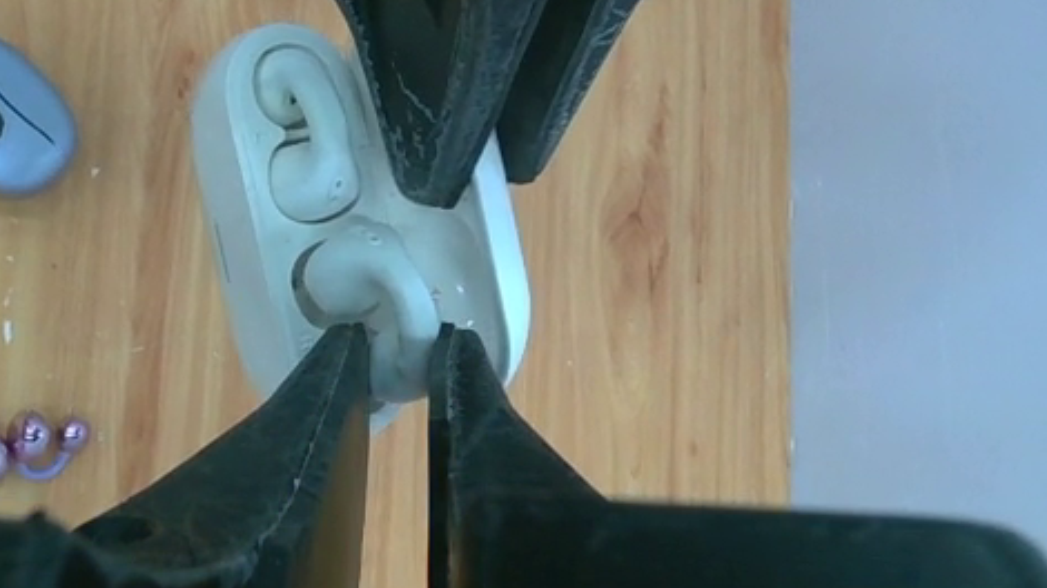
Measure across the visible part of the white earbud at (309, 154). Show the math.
Actual span: about 2.9 cm
Endpoints: (288, 45), (322, 222)
Span in the image = sqrt((322 - 288)^2 + (222 - 45)^2) = 180 px
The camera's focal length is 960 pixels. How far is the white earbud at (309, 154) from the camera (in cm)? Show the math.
Distance = focal length * actual span / span in the image = 960 * 2.9 / 180 = 15.5 cm
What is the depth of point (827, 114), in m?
0.645
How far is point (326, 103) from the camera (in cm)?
15.2
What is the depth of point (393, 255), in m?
0.147
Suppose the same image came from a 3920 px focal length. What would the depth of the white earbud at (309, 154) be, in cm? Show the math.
Distance = focal length * actual span / span in the image = 3920 * 2.9 / 180 = 63.2 cm
